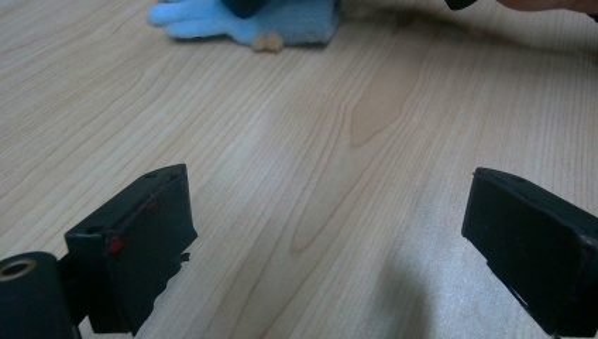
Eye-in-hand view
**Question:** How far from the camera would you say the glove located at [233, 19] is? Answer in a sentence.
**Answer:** In camera coordinates, the glove located at [233, 19] has a depth of 18.8 cm.

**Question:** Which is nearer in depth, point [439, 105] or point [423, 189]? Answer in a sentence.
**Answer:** Depth-wise, of point [439, 105] and point [423, 189], the nearer is point [423, 189].

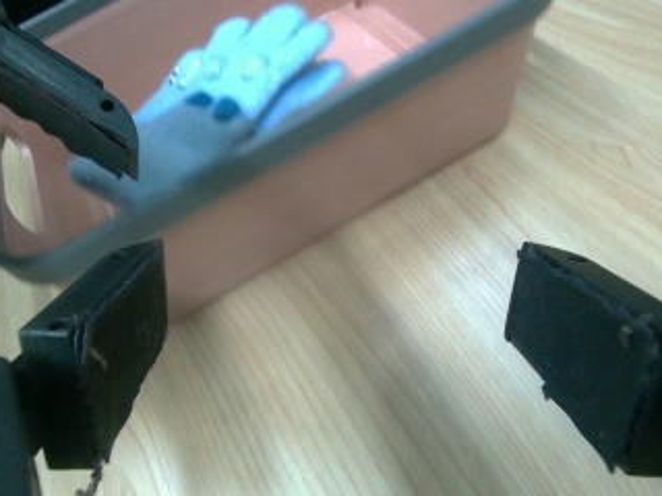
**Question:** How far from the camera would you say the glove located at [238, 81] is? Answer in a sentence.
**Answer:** In camera coordinates, the glove located at [238, 81] has a depth of 20.9 cm.

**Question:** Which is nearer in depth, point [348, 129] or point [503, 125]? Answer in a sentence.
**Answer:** Depth-wise, of point [348, 129] and point [503, 125], the nearer is point [348, 129].

